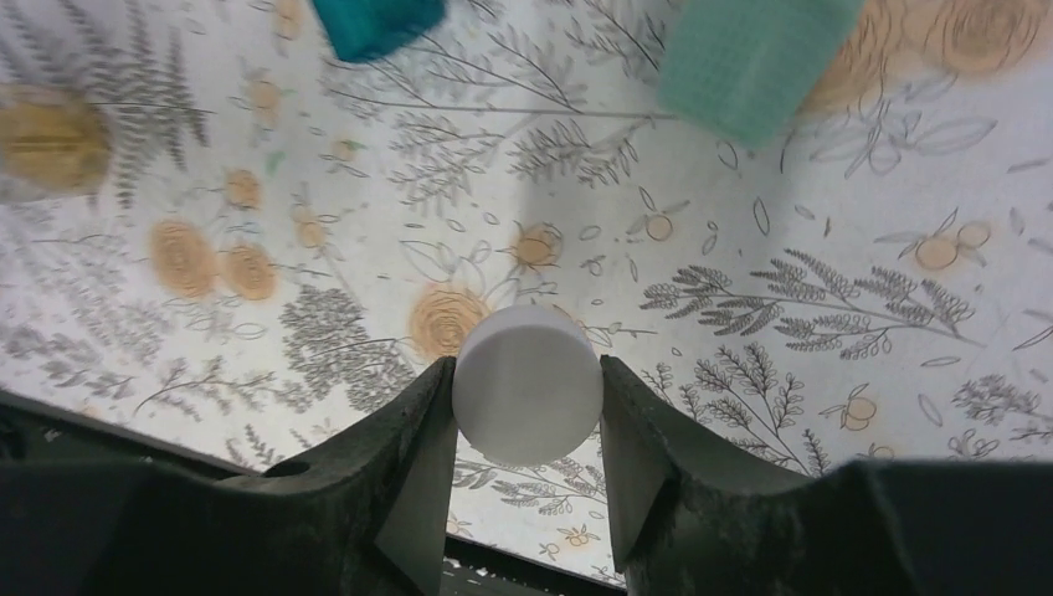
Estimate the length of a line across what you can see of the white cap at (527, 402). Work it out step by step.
True span ≈ 4.1 cm
Edge pixels: (527, 306), (527, 465)
Apparent span = 465 − 306 = 159 px
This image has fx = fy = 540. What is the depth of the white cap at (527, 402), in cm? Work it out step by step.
Depth = focal length × true span / apparent span = 540 × 4.1 / 159 = 13.9 cm
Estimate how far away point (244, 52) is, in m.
0.222
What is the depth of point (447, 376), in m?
0.128
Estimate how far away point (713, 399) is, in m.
0.210
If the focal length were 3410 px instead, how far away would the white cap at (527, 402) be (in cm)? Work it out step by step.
Depth = focal length × true span / apparent span = 3410 × 4.1 / 159 = 87.9 cm
